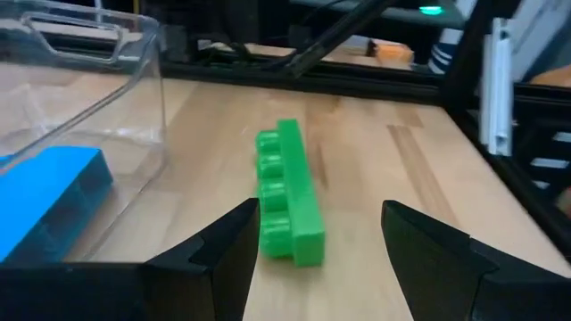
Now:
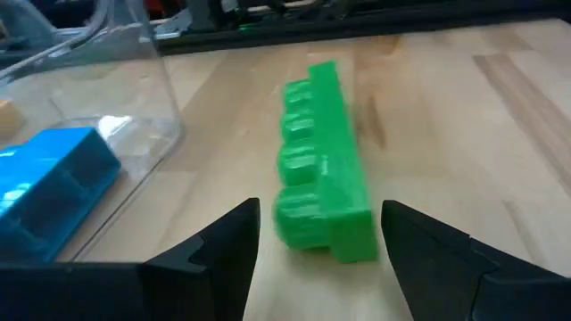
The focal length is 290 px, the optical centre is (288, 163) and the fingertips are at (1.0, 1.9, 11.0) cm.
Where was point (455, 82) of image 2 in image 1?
[375, 144]
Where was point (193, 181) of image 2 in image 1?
[180, 201]
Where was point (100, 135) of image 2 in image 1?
[103, 155]
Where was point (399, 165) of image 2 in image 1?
[338, 202]
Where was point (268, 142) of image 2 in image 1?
[241, 175]
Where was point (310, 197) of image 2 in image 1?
[282, 220]
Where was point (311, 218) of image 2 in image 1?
[282, 234]
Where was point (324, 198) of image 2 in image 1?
[292, 220]
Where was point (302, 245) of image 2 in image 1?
[274, 254]
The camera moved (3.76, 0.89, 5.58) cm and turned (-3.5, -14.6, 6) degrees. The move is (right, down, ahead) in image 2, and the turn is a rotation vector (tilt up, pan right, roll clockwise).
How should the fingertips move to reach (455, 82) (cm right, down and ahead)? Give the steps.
In image 1: (375, 144)
Lens distortion: small
With the camera's turn undone = (375, 144) rotated by (3.5, 14.6, -6) degrees = (461, 108)
Parallax in y = 108 - 82 = 26 px
Pixels from centre = 108 - 163 = -55 px
Depth = (focal length · move down - pixels from centre · move ahead) / parallax = (290 · 0.89 - (-55) · 5.58) / 26 = (258.1 - (-306.9)) / 26 = 565 / 26 = 21.7 cm
Right of the camera ≈ 12.7 cm
Down from the camera ≈ -6.1 cm
Offset = (right, down, depth) - fingertips = (12.7, -6.1, 21.7) - (1.0, 1.9, 11.0) = (11.7, -8.0, 10.7) cm
Would closing now pinch that exact spot? no
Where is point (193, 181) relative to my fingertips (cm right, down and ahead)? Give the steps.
In image 1: (180, 201)
Lens distortion: small
With the camera's turn undone = (180, 201) rotated by (3.5, 14.6, -6) degrees = (262, 188)
Parallax in x = 262 - 193 = 69 px
Pixels from centre = 262 - 288 = -26 px
Depth = (focal length · move right - pixels from centre · move ahead) / parallax = (290 · 3.76 - (-26) · 5.58) / 69 = (1090.4 - (-145.08)) / 69 = 1235.48 / 69 = 17.9 cm
Right of the camera = (x - centre x) · depth / focal length = (193 - 288) · 17.9 / 290 = -5.9 cm
Down from the camera = (y - centre y) · depth / focal length = (181 - 163) · 17.9 / 290 = 1.1 cm
Offset = (right, down, depth) - fingertips = (-5.9, 1.1, 17.9) - (1.0, 1.9, 11.0) = (-6.9, -0.8, 6.9) cm
Would closing now pinch that exact spot? no
